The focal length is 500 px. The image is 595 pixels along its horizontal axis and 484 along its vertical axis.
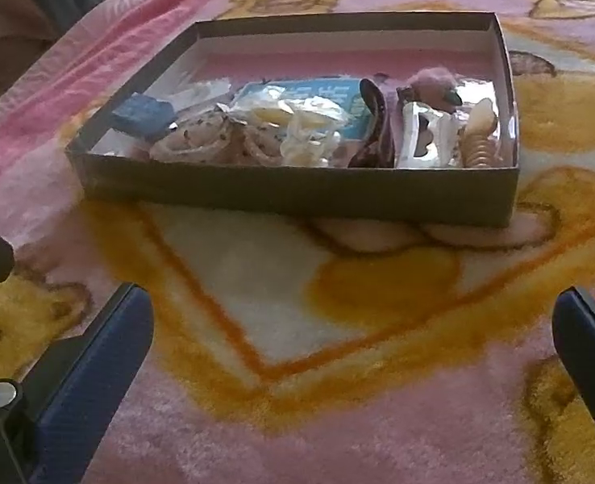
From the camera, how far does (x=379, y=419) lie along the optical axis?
196 millimetres

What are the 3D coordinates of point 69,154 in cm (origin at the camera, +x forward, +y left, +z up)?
(32.5, 16.4, 5.6)

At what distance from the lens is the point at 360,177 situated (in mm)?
260

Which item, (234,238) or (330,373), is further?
(234,238)

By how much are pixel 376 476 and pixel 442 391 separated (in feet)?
0.15

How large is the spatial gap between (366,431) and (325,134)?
0.593ft

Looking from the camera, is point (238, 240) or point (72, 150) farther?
point (72, 150)

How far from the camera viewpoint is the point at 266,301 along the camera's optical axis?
0.834ft

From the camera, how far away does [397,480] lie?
17.5 centimetres

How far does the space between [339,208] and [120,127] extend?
0.555ft

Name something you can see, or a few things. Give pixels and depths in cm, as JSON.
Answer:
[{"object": "shallow grey cardboard box", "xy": [293, 189], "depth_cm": 27.9}, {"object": "pink bear-print blanket", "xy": [438, 309], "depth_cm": 23.2}]

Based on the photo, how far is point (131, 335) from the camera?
11.1 centimetres

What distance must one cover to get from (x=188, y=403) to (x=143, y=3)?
619 millimetres

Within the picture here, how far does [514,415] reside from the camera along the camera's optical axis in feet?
0.60

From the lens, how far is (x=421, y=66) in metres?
0.39

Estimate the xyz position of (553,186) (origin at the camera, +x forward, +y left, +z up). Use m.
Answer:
(0.272, -0.155, 0.030)

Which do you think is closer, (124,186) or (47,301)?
(47,301)

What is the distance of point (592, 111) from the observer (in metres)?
0.31
